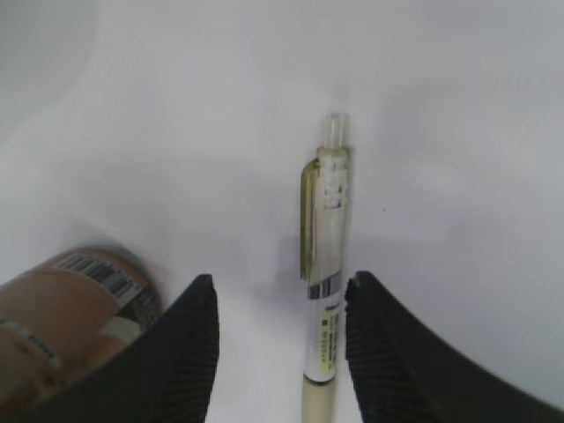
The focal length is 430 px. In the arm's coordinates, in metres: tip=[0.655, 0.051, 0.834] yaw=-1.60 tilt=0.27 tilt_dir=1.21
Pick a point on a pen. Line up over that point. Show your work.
Pen: pixel (325, 256)
Going straight down, the gripper lands at: (299, 241)
Gap right in the image ≈ 0.009 m
Gap up in the image ≈ -0.004 m
Image right, in the arm's axes = (cos(yaw), sin(yaw)) = (cos(-1.60), sin(-1.60)) = (-0.029, -1.000)
Image up, in the arm's axes = (-sin(yaw), cos(yaw)) = (1.000, -0.029)
Move = gap right * image right + gap up * image up = 0.009 * (-0.029, -1.000) + (-0.004) * (1.000, -0.029) = (-0.004, -0.009) m
Goal = tip + move = (0.655, 0.051) + (-0.004, -0.009) = (0.651, 0.042) m
Distance to move = sqrt((-0.004)^2 + (-0.009)^2) = 0.010 m
Lined up already (within 0.02 m)? 0.010 < 0.02, so yes
